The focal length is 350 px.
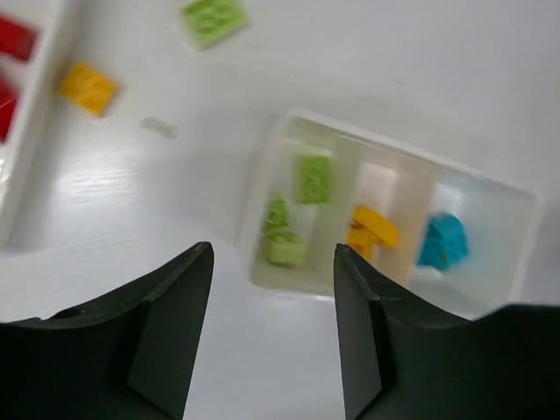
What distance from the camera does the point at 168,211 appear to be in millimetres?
323

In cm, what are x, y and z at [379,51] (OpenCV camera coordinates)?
(10.6, -16.9, 37.1)

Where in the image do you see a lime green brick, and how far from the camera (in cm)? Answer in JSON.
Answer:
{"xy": [212, 18], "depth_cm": 29.4}

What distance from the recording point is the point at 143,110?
0.30 meters

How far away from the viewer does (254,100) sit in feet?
1.10

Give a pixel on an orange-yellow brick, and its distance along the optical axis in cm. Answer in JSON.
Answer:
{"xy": [89, 88], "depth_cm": 27.3}

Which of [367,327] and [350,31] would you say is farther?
[350,31]

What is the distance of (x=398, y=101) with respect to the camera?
387mm

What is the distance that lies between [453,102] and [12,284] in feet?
1.60

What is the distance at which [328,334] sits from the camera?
0.40m

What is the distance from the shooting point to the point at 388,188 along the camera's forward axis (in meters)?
0.40

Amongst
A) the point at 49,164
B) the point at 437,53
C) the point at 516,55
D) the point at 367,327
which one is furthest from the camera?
the point at 516,55

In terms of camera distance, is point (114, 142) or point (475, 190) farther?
point (475, 190)

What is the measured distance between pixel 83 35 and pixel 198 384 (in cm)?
33.9

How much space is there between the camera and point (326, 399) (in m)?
0.41

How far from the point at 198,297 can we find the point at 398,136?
1.092ft

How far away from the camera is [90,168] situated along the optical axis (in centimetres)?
29.8

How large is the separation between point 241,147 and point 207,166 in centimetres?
3.8

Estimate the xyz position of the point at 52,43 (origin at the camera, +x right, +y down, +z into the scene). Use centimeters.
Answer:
(-15.2, -11.1, 23.2)
